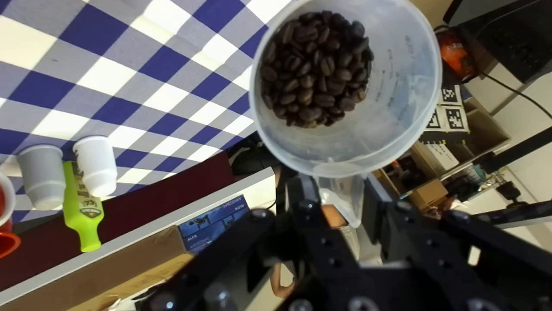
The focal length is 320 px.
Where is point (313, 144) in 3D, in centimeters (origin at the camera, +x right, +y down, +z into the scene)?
(2.0, -0.5, 16.6)

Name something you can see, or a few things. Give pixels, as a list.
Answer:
- clear jug [401,90]

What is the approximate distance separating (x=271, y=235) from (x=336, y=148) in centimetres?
6.7

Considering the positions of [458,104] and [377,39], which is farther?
[458,104]

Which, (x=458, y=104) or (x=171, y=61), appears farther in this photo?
(x=458, y=104)

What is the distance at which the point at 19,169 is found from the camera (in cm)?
37.5

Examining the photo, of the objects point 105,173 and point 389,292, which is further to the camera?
point 105,173

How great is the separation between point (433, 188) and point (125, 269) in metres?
2.183

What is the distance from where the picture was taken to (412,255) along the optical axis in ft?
0.307

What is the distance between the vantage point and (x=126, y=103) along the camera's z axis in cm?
36.8

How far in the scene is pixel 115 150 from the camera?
43.1 cm

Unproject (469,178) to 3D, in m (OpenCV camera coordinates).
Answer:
(1.513, 0.179, 2.473)

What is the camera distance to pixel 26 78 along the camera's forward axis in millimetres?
285

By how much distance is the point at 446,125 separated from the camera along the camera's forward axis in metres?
2.437

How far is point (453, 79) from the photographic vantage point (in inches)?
90.37

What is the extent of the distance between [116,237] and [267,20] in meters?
0.674

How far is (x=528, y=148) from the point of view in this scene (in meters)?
0.628

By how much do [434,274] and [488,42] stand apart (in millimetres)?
2355
